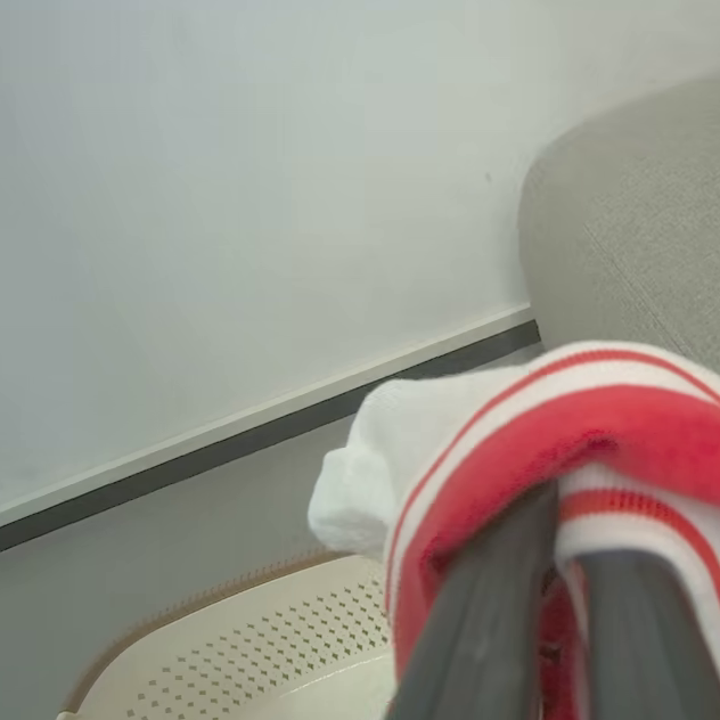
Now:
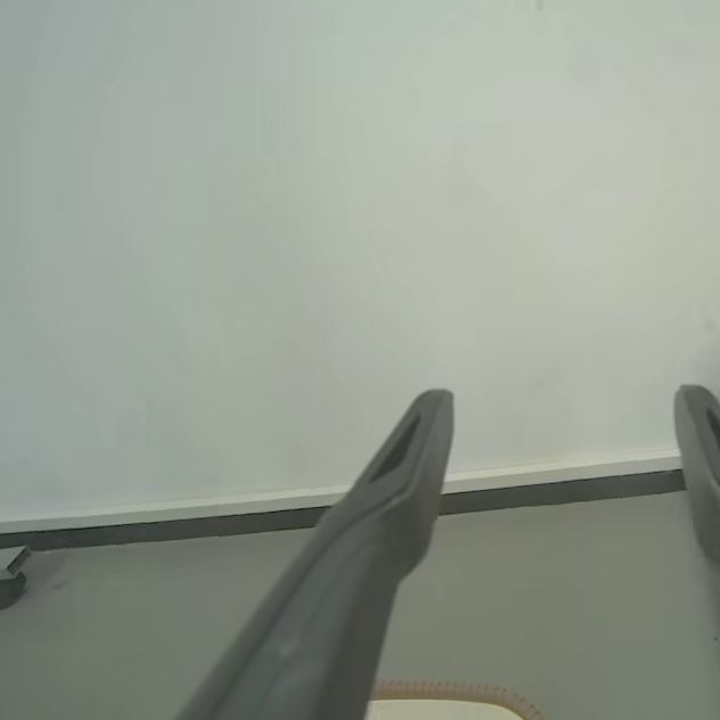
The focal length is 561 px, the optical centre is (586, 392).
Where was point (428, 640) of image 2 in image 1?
[296, 543]
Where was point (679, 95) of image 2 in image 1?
out of view
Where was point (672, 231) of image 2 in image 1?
[417, 79]
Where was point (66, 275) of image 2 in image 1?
out of view
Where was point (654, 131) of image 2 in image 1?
out of view
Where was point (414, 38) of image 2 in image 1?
out of view
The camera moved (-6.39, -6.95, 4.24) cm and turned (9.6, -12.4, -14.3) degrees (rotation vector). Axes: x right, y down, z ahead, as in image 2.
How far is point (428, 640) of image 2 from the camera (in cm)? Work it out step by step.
Same point in image 1: (296, 543)
Lens distortion: small
Without the rotation = (296, 543) rotated by (-9.6, 12.4, 14.3) degrees = (388, 569)
Disparity in y = 569 - 640 = -71 px
Pixels from centre = 569 - 392 = 177 px
Depth = (focal length * move down - pixels from centre * move ahead) / disparity = (561 * (-6.95) - 177 * 4.24) / (-71) = (-3898.95 - 750.48) / (-71) = -4649.43 / (-71) = 65.5 cm
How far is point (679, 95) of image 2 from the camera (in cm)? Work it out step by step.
Same point in image 1: out of view, so can't triangulate
Depth by eye: about 53.7 cm
